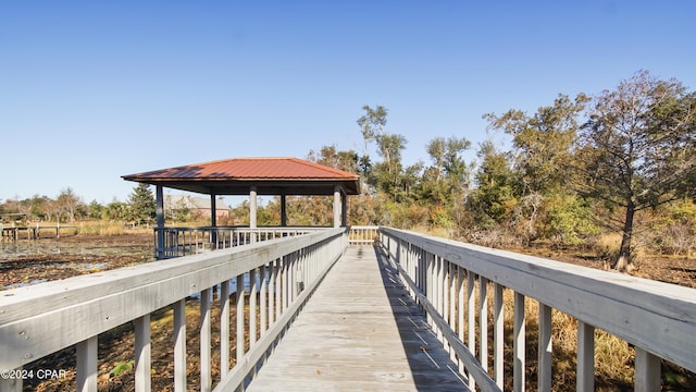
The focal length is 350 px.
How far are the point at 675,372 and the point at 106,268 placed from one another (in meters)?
15.8

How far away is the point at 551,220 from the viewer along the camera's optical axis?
14969 mm

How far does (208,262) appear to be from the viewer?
1.56 metres

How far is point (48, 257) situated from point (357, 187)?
15802 mm

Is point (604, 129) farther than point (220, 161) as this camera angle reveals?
No

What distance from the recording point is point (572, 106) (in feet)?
65.2

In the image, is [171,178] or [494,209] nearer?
[171,178]

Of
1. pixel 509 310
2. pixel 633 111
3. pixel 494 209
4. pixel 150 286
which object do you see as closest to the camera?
pixel 150 286

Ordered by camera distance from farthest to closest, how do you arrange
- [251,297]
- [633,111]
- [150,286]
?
[633,111] → [251,297] → [150,286]

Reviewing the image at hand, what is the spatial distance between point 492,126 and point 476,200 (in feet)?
22.5

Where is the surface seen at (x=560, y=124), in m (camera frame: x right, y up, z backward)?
(12.00, 4.02, -19.53)

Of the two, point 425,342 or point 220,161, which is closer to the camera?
point 425,342

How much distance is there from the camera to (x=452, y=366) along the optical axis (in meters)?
2.52

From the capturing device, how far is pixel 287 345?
9.71ft

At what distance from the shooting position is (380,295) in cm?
486

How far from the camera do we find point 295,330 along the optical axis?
3.33 metres

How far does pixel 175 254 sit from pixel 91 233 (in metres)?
28.6

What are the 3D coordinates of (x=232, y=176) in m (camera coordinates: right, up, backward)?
(-3.55, 0.58, -10.62)

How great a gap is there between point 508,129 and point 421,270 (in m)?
19.0

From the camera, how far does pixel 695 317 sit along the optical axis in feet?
2.04

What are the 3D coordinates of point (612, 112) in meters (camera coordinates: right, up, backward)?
(7.87, 2.47, -10.28)

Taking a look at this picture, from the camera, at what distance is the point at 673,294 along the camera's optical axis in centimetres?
70

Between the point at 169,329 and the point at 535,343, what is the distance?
5.98 meters
